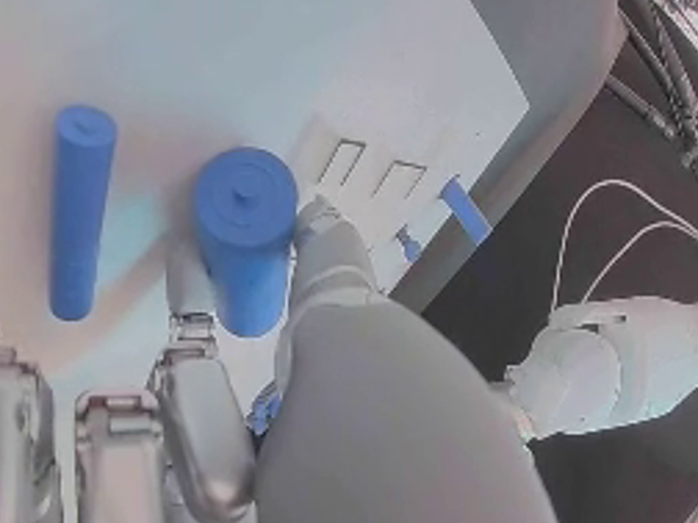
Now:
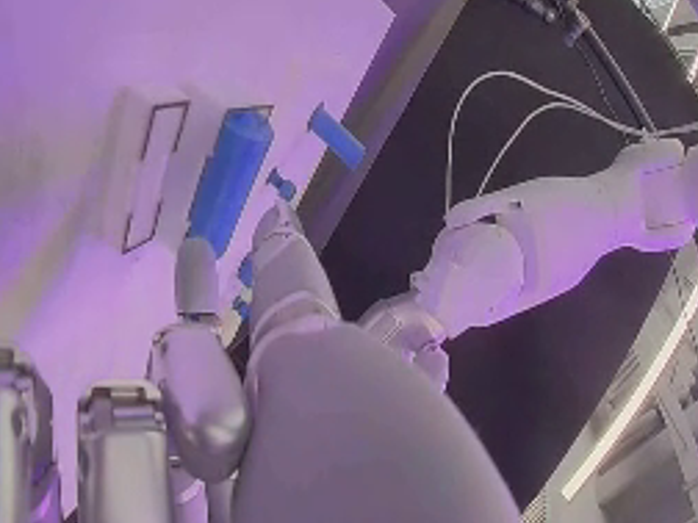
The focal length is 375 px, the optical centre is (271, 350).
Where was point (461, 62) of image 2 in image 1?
[581, 163]
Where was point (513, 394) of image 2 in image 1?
[581, 515]
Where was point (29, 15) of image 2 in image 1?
[265, 23]
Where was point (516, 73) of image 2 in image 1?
[633, 184]
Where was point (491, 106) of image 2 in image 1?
[606, 214]
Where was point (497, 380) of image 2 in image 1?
[567, 496]
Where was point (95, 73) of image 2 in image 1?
[298, 92]
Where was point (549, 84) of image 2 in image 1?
[663, 201]
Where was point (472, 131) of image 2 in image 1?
[585, 236]
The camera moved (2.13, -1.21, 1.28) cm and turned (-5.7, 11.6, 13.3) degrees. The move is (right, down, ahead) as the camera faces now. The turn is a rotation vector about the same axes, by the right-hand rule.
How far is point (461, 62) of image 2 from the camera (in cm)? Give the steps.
In image 1: (581, 163)
Lens distortion: too large to triangulate
Estimated depth ≈ 57.7 cm
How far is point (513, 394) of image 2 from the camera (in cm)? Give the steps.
In image 1: (581, 515)
Lens distortion: too large to triangulate
Estimated depth ≈ 100.0 cm
